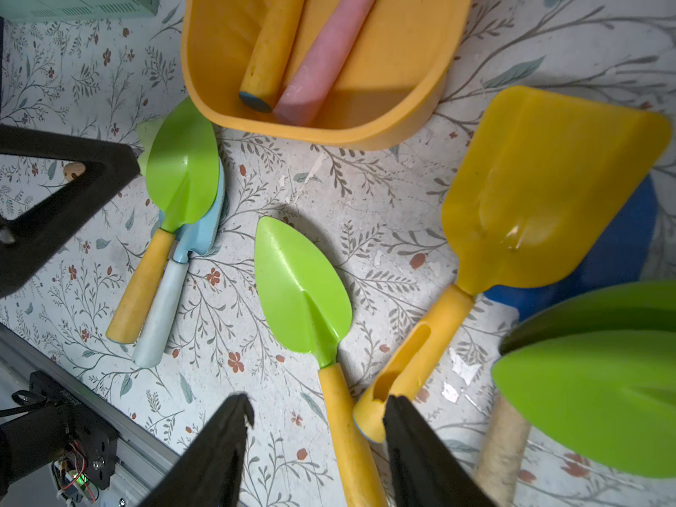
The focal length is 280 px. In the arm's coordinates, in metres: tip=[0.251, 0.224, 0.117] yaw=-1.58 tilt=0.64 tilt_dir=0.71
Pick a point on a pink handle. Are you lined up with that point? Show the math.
Pink handle: pixel (296, 110)
Where the gripper would land if lowered straight down: (391, 328)
Offset right in the picture: about -0.053 m
Offset up in the picture: about 0.133 m
Picture right, in the arm's axes = (cos(yaw), sin(yaw)) = (cos(-1.58), sin(-1.58)) = (-0.009, -1.000)
Picture up, in the arm's axes = (-sin(yaw), cos(yaw)) = (1.000, -0.009)
Move = offset right * picture right + offset up * picture up = -0.053 * (-0.009, -1.000) + 0.133 * (1.000, -0.009) = (0.133, 0.052) m
Target = tip + move = (0.251, 0.224) + (0.133, 0.052) = (0.384, 0.276) m
Length of the move = sqrt(0.133^2 + 0.052^2) = 0.143 m
Lined up (within 0.02 m)? 0.143 >= 0.02, so no
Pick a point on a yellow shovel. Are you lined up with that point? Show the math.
Yellow shovel: pixel (561, 155)
Where the gripper would land if lowered straight down: (391, 328)
Offset right in the picture: about 0.085 m
Offset up in the picture: about 0.094 m
Picture right, in the arm's axes = (cos(yaw), sin(yaw)) = (cos(-1.58), sin(-1.58)) = (-0.009, -1.000)
Picture up, in the arm's axes = (-sin(yaw), cos(yaw)) = (1.000, -0.009)
Move = offset right * picture right + offset up * picture up = 0.085 * (-0.009, -1.000) + 0.094 * (1.000, -0.009) = (0.093, -0.086) m
Target = tip + move = (0.251, 0.224) + (0.093, -0.086) = (0.344, 0.138) m
Length of the move = sqrt(0.093^2 + (-0.086)^2) = 0.127 m
Lined up (within 0.02 m)? 0.127 >= 0.02, so no
